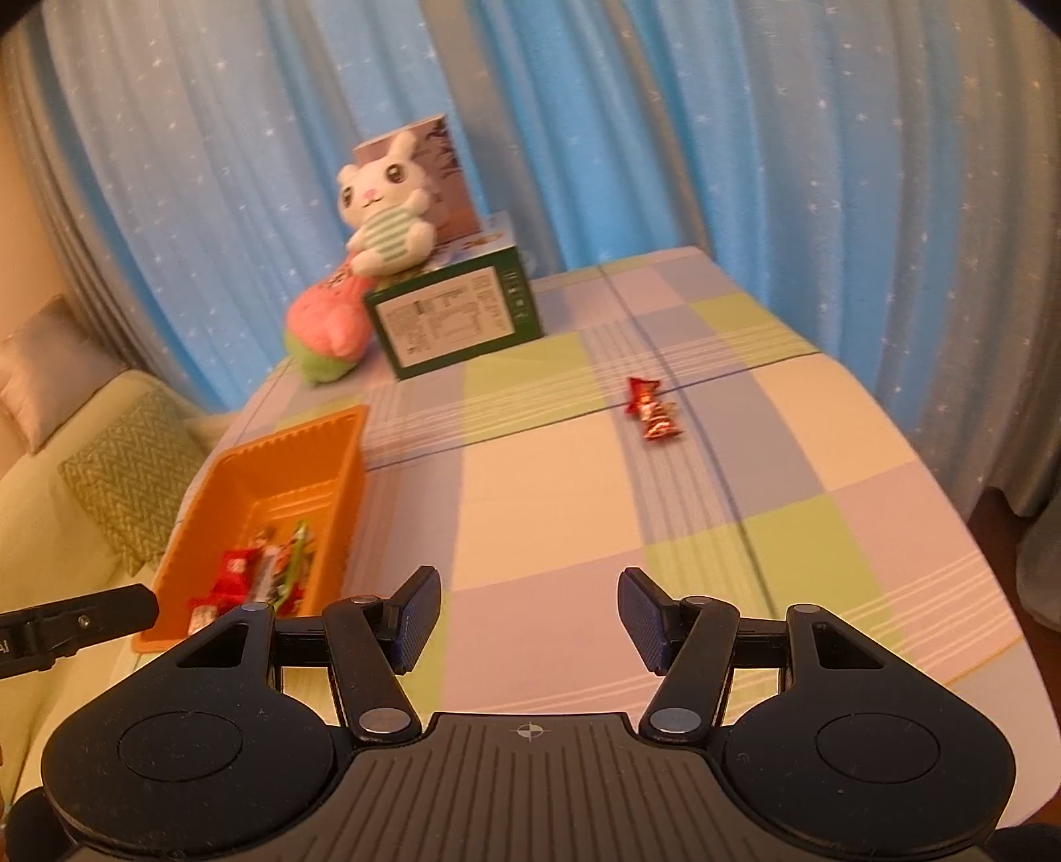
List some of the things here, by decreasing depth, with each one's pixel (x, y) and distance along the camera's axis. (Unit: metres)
green patterned pillow: [132, 479], 1.000 m
pink green plush toy: [328, 331], 0.639 m
green cardboard box: [473, 297], 0.582 m
white plush toy: [384, 199], 0.538 m
orange plastic bin: [313, 472], 0.509 m
red candy wrapper: [656, 416], 0.424 m
red candy wrapper: [232, 585], 0.405 m

